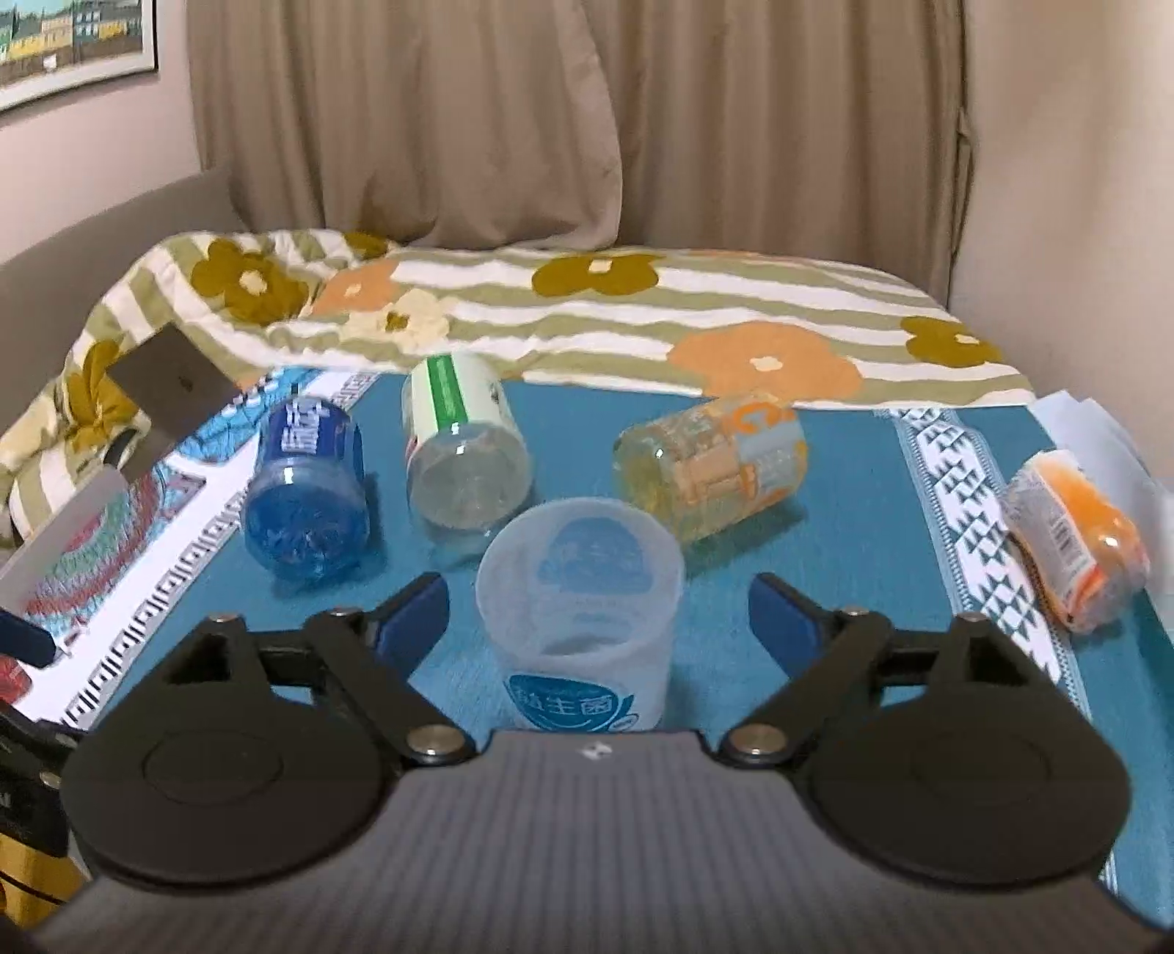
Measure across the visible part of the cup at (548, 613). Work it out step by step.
True size: about 5.2 cm
Opposite edges: (480, 612), (674, 616)
Apparent size = sqrt((674 - 480)^2 + (616 - 612)^2) = 194 px
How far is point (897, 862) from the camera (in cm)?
3.3
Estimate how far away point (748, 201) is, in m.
1.273
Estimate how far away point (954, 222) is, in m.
1.083
